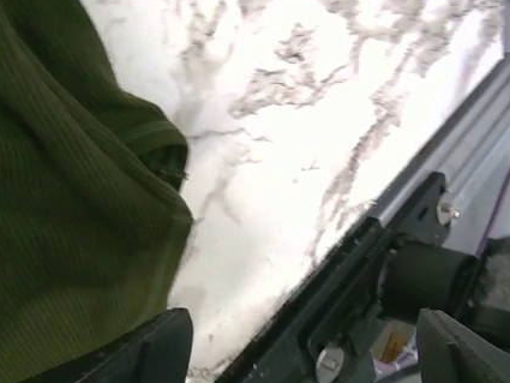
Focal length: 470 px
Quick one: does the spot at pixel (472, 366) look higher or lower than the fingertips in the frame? In the frame, the spot at pixel (472, 366) appears lower than the fingertips.
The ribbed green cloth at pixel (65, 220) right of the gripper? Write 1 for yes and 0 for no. 0
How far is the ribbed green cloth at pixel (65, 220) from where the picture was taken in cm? 15.1 centimeters from the camera.
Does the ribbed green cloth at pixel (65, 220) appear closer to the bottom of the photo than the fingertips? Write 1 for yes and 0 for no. 0.
